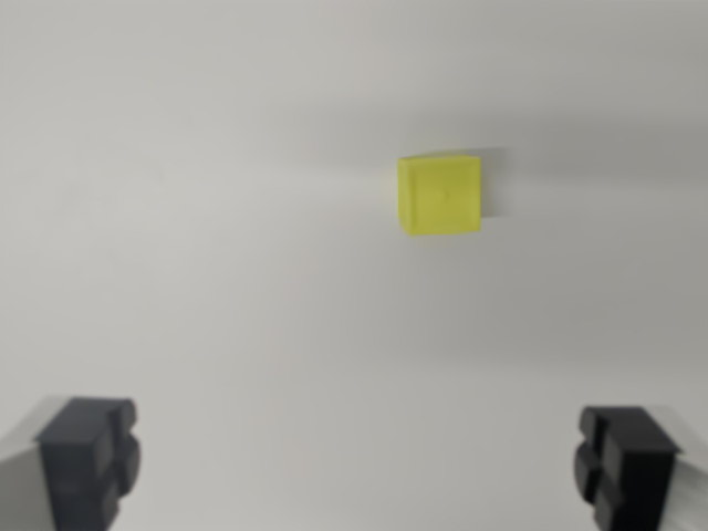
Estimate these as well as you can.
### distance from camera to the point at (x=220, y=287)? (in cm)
46.9 cm

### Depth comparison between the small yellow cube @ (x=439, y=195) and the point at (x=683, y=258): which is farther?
The point at (x=683, y=258)

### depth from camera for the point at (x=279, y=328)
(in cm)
47.9 cm

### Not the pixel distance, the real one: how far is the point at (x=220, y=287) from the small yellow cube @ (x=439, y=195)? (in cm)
19.8 cm

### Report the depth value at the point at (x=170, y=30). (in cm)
42.5 cm

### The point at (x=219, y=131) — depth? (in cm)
44.1 cm

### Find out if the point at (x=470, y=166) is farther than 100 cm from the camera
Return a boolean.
False

